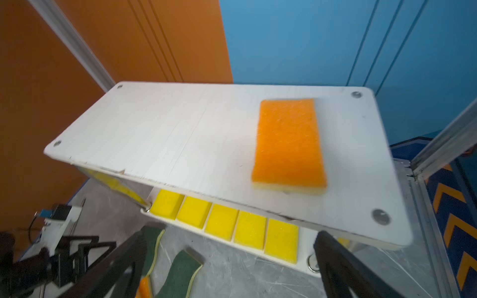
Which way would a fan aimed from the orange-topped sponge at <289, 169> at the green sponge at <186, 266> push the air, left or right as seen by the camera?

Left.

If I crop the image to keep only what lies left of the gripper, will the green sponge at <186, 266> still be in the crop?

Yes.

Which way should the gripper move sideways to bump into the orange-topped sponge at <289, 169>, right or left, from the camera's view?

Right.

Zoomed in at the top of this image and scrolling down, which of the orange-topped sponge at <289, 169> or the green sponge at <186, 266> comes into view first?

The orange-topped sponge.

